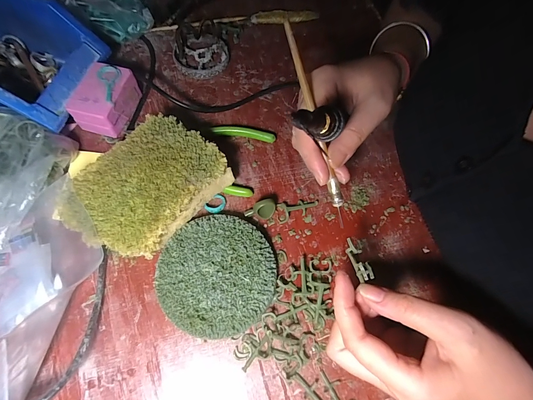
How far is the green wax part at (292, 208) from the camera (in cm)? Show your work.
Edge pixels: (277, 209), (318, 204)
Actual span across the line of sight ≈ 4.3 cm
Span in the image = √((318 − 277)² + (209 − 204)²) = 41 px
Focal length ≈ 280 px
Distance from the camera = focal length × actual span / span in the image = 280 × 4.3 / 41 = 29.4 cm
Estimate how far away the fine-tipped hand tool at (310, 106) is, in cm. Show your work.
Edge pixels: (283, 21), (343, 224)
Actual span across the line of sight ≈ 16.2 cm
Span in the image = √((343 − 283)² + (224 − 21)²) = 212 px
Distance from the camera = focal length × actual span / span in the image = 280 × 16.2 / 212 = 21.4 cm
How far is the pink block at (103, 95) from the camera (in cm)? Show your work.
Edge pixels: (120, 66), (88, 131)
Actual span across the line of sight ≈ 8.0 cm
Span in the image = √((120 − 88)² + (131 − 66)²) = 72 px
Distance from the camera = focal length × actual span / span in the image = 280 × 8.0 / 72 = 31.1 cm
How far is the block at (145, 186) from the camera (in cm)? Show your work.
Edge pixels: (84, 238), (199, 132)
Actual span across the line of sight ≈ 14.8 cm
Span in the image = √((199 − 84)² + (238 − 132)²) = 156 px
Distance from the camera = focal length × actual span / span in the image = 280 × 14.8 / 156 = 26.6 cm
